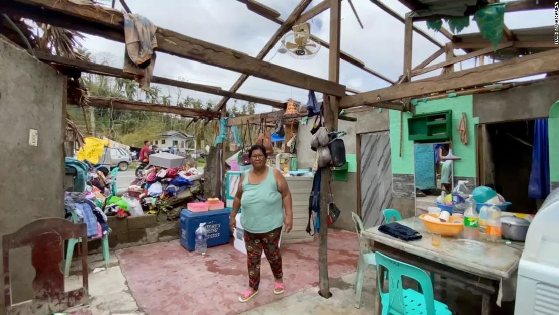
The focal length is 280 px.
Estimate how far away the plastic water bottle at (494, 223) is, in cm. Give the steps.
Endpoints: (493, 204), (493, 241)
Physical size: about 31.8 cm
Size in the image = 241 - 204 = 37 px
Distance from the camera = focal length * physical size / size in the image = 280 * 31.8 / 37 = 240.6 cm
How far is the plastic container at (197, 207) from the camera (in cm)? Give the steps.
Endpoints: (187, 207), (209, 206)
Physical size: about 37.3 cm
Size in the image = sqrt((209 - 187)^2 + (207 - 206)^2) = 22 px
Distance from the camera = focal length * physical size / size in the image = 280 * 37.3 / 22 = 474.7 cm
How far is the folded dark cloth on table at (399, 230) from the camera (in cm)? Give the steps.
Endpoints: (382, 224), (419, 239)
Physical size: about 35.1 cm
Size in the image = sqrt((419 - 382)^2 + (239 - 224)^2) = 40 px
Distance from the camera = focal length * physical size / size in the image = 280 * 35.1 / 40 = 245.7 cm
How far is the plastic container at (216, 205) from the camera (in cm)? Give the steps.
Endpoints: (208, 206), (224, 204)
Physical size: about 28.3 cm
Size in the image = sqrt((224 - 208)^2 + (206 - 204)^2) = 16 px
Distance from the camera = focal length * physical size / size in the image = 280 * 28.3 / 16 = 495.2 cm
